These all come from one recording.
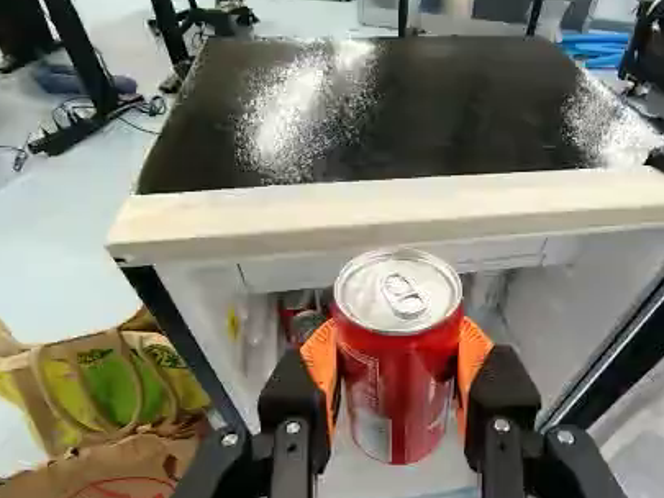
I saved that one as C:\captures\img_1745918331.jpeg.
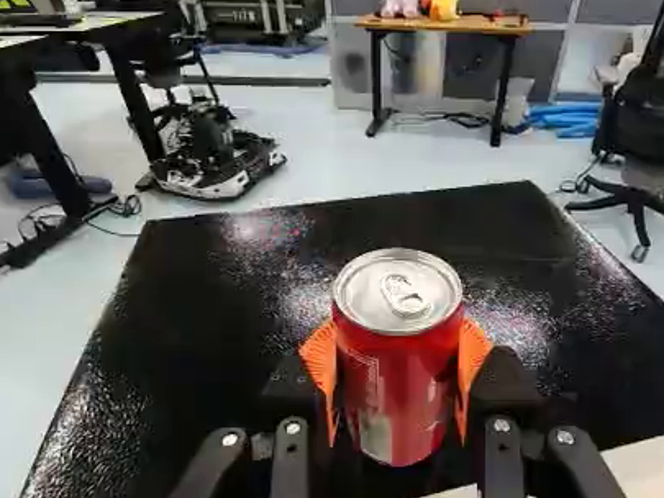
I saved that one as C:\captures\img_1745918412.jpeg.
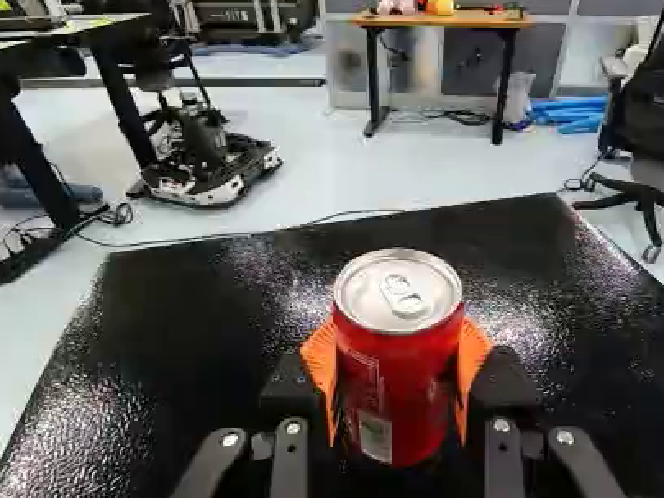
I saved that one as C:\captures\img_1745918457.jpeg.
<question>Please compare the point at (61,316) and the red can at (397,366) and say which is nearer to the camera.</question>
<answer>The red can at (397,366).</answer>
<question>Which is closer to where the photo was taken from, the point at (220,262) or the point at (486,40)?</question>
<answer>The point at (220,262).</answer>
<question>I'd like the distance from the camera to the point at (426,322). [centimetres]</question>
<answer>14.9 cm.</answer>
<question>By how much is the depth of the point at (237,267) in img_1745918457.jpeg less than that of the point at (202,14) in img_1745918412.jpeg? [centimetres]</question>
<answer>459.4 cm.</answer>
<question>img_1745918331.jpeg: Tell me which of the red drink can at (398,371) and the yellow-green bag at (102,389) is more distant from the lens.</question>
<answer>The yellow-green bag.</answer>
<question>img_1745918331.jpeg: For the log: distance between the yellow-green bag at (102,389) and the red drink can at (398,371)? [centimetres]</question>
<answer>95.2 cm.</answer>
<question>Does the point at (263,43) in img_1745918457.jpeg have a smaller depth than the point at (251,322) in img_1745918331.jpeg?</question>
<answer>Nope.</answer>
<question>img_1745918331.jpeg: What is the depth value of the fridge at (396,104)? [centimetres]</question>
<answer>39.0 cm.</answer>
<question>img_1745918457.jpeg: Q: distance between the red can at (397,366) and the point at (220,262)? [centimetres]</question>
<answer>25.5 cm.</answer>
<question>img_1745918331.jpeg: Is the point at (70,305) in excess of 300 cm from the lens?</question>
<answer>Nope.</answer>
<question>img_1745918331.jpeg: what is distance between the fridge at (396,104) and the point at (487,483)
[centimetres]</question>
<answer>35.9 cm.</answer>
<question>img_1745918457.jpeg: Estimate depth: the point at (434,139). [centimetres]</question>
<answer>261.1 cm.</answer>
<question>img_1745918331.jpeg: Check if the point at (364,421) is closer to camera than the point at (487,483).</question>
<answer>Nope.</answer>
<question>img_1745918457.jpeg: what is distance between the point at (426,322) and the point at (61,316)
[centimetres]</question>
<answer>174.1 cm.</answer>
